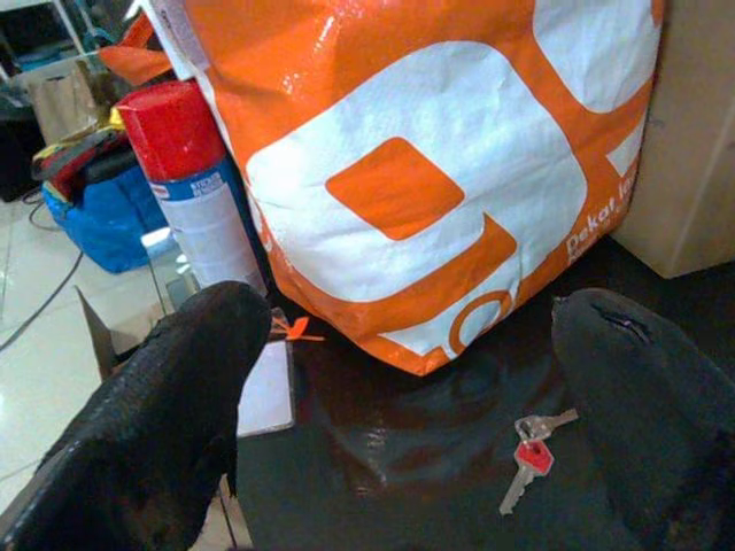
Relative to the camera, point (463, 450) sits at a depth of 29.6 centimetres.
Point (450, 124) lies at a distance from point (372, 247) of about 7.8 centimetres.
Along the camera's viewing axis, point (642, 346) is 7.3 centimetres out.
In terms of distance to the camera, between point (192, 72) and point (440, 502) the larger belongs to point (440, 502).
